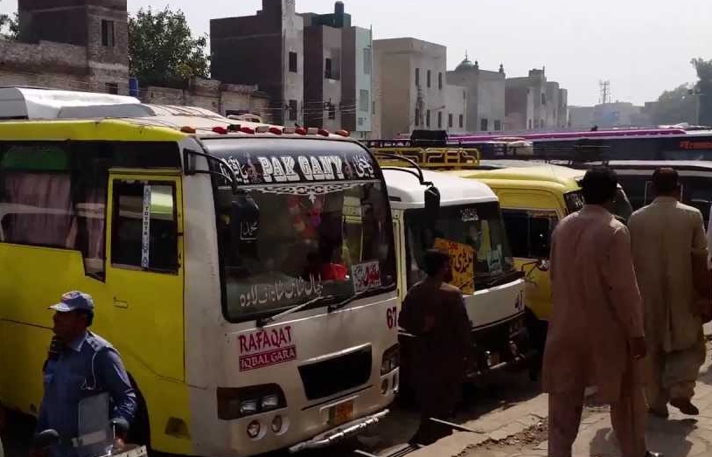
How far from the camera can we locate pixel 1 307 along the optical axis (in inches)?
297

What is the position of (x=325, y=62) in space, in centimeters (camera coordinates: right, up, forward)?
(-167, 925, 5156)

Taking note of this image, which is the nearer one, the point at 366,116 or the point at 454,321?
the point at 454,321

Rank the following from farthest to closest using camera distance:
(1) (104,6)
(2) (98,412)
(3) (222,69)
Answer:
(3) (222,69), (1) (104,6), (2) (98,412)

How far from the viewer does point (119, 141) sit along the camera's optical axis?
645cm

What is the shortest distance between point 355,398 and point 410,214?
6.69 feet

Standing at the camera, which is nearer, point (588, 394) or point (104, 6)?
point (588, 394)

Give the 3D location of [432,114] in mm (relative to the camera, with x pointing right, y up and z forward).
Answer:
(5162, 7721, 62064)

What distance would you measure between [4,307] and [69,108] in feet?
5.59

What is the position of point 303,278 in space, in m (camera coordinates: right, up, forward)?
(-0.36, -0.34, 6.37)

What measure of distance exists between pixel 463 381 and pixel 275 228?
192 centimetres

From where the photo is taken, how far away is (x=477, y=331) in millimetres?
8121

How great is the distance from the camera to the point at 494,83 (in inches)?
2870

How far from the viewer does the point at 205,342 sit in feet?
19.0

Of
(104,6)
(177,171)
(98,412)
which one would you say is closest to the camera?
(98,412)

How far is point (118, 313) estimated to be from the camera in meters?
6.35

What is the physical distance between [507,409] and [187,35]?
43.0 metres

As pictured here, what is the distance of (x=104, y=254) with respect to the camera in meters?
6.49

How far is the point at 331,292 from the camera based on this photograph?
6.56 m

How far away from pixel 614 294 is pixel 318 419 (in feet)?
7.59

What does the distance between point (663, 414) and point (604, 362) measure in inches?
76.2

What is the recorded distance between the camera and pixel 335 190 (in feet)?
22.2

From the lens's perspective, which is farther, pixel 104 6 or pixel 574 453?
pixel 104 6
